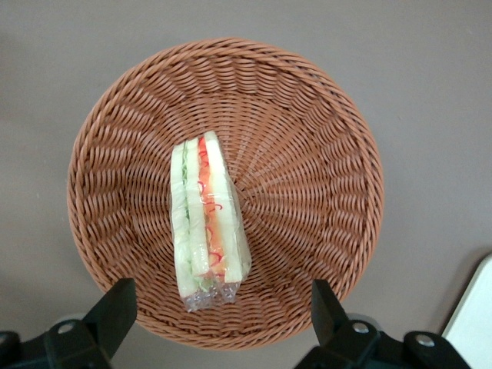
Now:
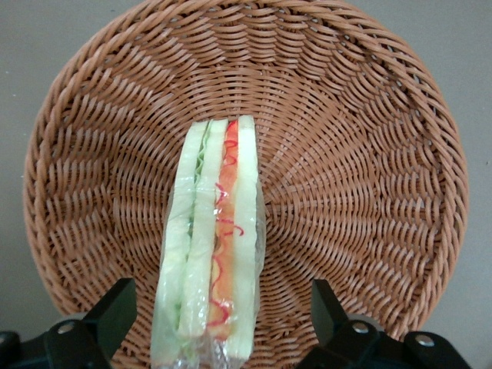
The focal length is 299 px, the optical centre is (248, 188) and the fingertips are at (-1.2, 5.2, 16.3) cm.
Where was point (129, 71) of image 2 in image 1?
[121, 123]
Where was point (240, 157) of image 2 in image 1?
[210, 160]
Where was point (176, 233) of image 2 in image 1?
[178, 218]
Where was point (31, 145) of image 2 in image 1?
[69, 189]
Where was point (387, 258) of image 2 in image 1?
[334, 240]
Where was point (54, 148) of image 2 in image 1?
[84, 188]
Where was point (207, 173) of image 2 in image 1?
[191, 176]
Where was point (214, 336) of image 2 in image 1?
[216, 272]
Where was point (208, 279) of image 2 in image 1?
[205, 241]
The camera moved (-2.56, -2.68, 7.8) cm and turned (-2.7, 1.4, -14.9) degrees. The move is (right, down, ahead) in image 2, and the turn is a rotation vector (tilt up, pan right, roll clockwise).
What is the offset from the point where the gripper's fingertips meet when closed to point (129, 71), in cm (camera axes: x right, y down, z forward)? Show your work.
Match in image 1: (121, 123)
Lens distortion: small
Without the rotation = (121, 123) rotated by (2.7, -1.4, 14.9) degrees = (134, 75)
Shift in x = 134 - 129 = 5 px, too small to triangulate
Depth by eye ≈ 19.8 cm
Right of the camera = (x - centre x) * depth / focal length = (129 - 248) * 19.8 / 299 = -7.9 cm
Down from the camera = (y - centre y) * depth / focal length = (71 - 188) * 19.8 / 299 = -7.7 cm
From the fingertips = (right, down, depth) - fingertips = (-7.9, -7.7, 19.8) - (-1.2, 5.2, 16.3) = (-6.7, -12.9, 3.5) cm
Would the fingertips close on that exact spot? no
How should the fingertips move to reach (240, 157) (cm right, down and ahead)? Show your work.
Match in image 1: (210, 160)
Lens distortion: small
Without the rotation = (210, 160) rotated by (2.7, -1.4, 14.9) degrees = (213, 136)
Shift in x = 213 - 240 = -27 px
Pixels from centre = 213 - 248 = -35 px
Depth = (focal length * move right - pixels from centre * move ahead) / shift = (299 * (-2.56) - (-35) * 7.8) / (-27) = (-765.44 - (-273)) / (-27) = -492.44 / (-27) = 18.2 cm
Right of the camera = (x - centre x) * depth / focal length = (240 - 248) * 18.2 / 299 = -0.5 cm
Down from the camera = (y - centre y) * depth / focal length = (157 - 188) * 18.2 / 299 = -1.9 cm
From the fingertips = (right, down, depth) - fingertips = (-0.5, -1.9, 18.2) - (-1.2, 5.2, 16.3) = (0.7, -7.1, 1.9) cm
Would the fingertips close on that exact spot? no
